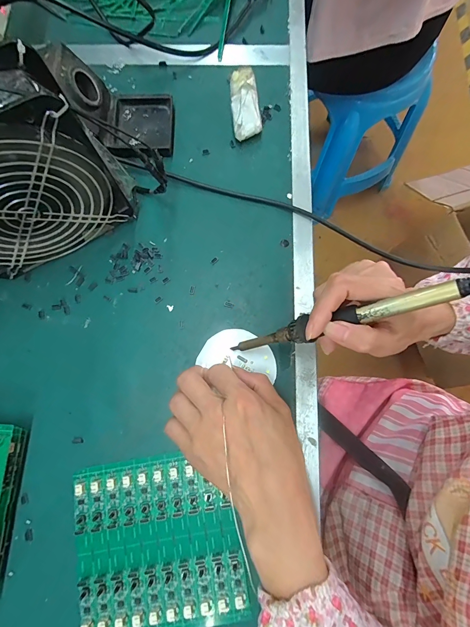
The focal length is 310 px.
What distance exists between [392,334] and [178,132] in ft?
1.030

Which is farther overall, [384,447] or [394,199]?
[394,199]

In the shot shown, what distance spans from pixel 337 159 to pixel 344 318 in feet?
2.837

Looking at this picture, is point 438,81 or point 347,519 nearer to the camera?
point 347,519

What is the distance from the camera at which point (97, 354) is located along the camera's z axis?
1.002 feet

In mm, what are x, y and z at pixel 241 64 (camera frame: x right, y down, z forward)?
(7, -303, 374)

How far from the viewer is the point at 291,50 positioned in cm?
37.2

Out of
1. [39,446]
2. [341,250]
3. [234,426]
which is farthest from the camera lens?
[341,250]

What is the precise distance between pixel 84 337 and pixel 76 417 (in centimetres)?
7.7

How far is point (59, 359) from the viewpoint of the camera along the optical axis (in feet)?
1.004

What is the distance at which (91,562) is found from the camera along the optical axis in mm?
265

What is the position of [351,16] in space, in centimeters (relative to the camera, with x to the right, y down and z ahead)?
(21.0, -53.5, 55.4)

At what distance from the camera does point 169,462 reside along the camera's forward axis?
0.279m

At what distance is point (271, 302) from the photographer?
1.014 feet

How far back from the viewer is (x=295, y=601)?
0.194 meters

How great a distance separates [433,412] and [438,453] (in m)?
0.105

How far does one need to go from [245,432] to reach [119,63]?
1.467 feet

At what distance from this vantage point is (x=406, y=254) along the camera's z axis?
0.779m

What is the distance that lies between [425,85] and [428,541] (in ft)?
3.137

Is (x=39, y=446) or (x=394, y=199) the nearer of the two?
(x=39, y=446)

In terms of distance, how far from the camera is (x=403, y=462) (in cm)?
34.9

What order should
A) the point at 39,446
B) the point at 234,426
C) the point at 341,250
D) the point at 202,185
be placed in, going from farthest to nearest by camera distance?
the point at 341,250, the point at 202,185, the point at 39,446, the point at 234,426

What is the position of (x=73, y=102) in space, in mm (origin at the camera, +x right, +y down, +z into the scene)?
(-157, -205, 299)
